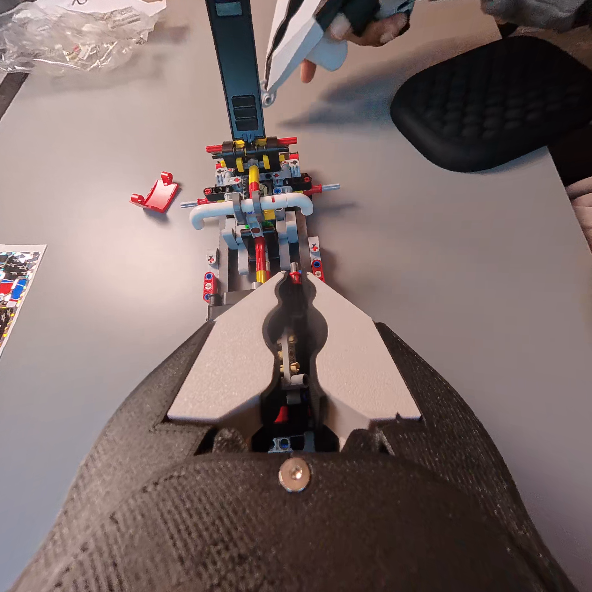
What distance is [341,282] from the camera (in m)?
0.202

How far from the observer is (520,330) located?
7.04 inches

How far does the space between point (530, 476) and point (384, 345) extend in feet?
0.502

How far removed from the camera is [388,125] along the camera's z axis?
25.9cm

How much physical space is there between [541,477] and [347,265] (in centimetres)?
17.5

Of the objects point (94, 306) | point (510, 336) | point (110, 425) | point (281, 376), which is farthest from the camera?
point (94, 306)

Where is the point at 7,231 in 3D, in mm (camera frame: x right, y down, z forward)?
(-272, -61, 243)

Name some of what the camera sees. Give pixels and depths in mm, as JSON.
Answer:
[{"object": "grey table", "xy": [421, 307], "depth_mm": 190}, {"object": "loose red curved panel", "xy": [156, 196], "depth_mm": 243}, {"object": "colourful sticker sheet", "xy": [7, 297], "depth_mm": 217}, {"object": "half-built Lego vehicle", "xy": [255, 204], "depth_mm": 154}, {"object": "long dark blade-like panel", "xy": [237, 65], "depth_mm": 157}, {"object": "dark padded cushion", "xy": [494, 105], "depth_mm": 230}]

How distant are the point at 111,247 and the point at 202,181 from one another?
0.334 ft

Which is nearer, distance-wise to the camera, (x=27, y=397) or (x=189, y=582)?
(x=189, y=582)

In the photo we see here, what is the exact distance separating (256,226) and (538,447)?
22.1 centimetres

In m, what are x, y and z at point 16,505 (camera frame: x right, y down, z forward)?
(-0.177, 0.132, 0.162)

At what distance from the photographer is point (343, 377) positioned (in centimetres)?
7.4

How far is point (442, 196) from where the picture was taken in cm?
22.4

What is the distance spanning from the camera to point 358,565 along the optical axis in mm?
39

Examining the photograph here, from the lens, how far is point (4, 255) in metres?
0.233

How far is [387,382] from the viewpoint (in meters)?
0.073

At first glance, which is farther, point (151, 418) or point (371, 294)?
point (371, 294)
